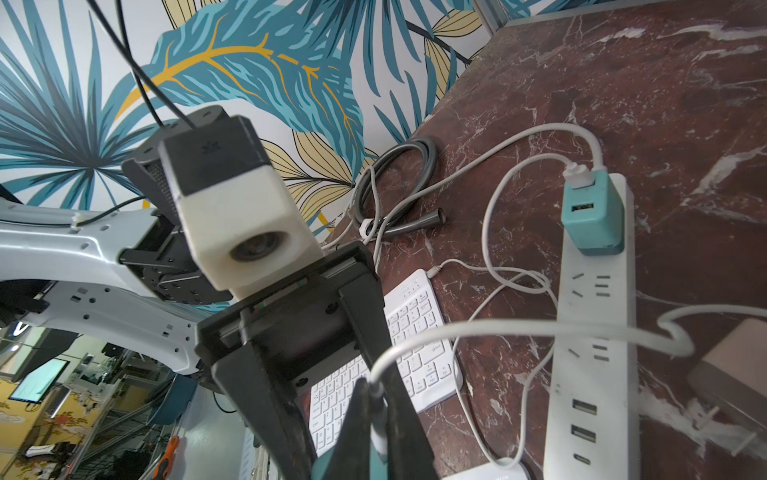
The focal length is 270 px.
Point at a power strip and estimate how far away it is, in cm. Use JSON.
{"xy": [592, 429], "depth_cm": 16.2}
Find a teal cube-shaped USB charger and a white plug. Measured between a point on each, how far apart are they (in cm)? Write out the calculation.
Teal cube-shaped USB charger: pixel (592, 205), depth ≈ 18.0 cm
White plug: pixel (576, 174), depth ≈ 18.1 cm
Offset in the image plane ≈ 2.2 cm
Depth offset = 18.1 − 18.0 = 0.1 cm
Distance = √(offset in the image plane² + depth offset²) = √(2.2² + 0.1²) = 2.2 cm
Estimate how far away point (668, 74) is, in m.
0.255
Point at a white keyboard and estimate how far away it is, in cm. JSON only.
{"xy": [411, 309], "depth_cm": 34.6}
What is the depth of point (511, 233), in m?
0.298
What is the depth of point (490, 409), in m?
0.231
